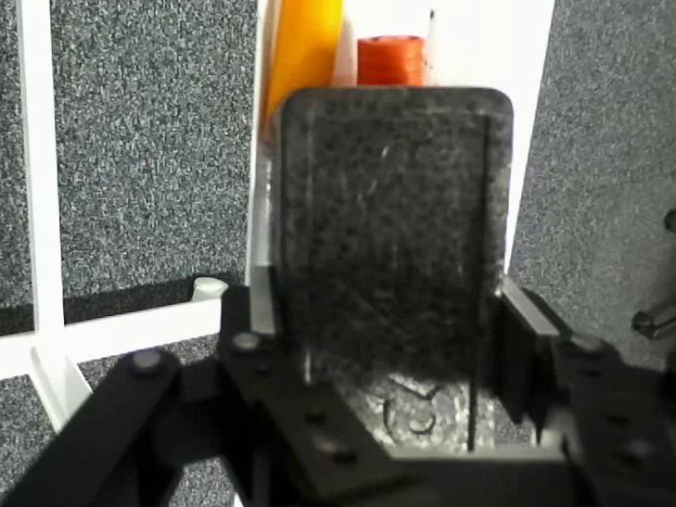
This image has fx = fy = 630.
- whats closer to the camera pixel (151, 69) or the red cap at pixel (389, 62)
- the red cap at pixel (389, 62)
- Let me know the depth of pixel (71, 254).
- 92.5 centimetres
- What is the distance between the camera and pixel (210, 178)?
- 103.7 centimetres
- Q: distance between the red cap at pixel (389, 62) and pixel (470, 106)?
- 3.7 centimetres
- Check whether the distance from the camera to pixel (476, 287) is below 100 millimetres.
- no
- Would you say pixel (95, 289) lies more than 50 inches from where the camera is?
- no
